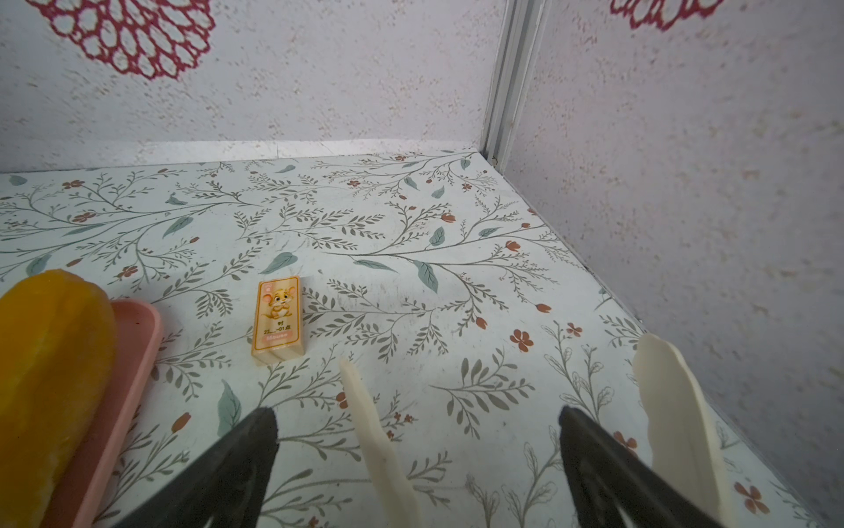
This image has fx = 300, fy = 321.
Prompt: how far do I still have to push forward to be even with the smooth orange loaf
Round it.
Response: 5 cm along the approach axis.

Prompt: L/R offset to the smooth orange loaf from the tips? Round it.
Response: It's 17 cm left.

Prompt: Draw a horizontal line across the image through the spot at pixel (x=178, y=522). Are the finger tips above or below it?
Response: The finger tips appear above the spot at pixel (x=178, y=522) in the image.

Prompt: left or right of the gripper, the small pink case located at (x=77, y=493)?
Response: Left, no doubt.

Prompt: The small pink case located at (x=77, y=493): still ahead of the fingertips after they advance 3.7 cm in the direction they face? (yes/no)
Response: No

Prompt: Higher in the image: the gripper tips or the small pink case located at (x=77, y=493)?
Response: The gripper tips are higher in the image.

